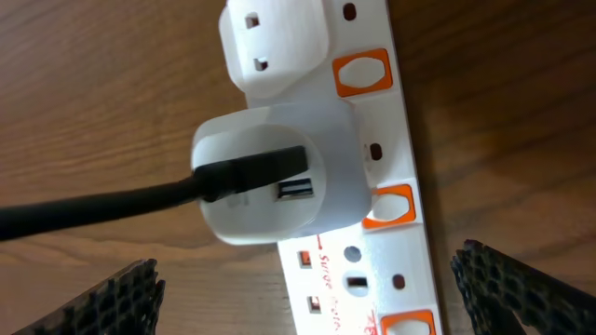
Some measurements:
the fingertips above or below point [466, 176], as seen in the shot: Below
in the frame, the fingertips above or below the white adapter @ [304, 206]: Below
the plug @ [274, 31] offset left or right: Left: 0.9 cm
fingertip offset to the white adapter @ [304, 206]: Right: 0.3 cm, then up: 2.0 cm, then forward: 1.0 cm
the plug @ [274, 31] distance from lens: 12.1 cm
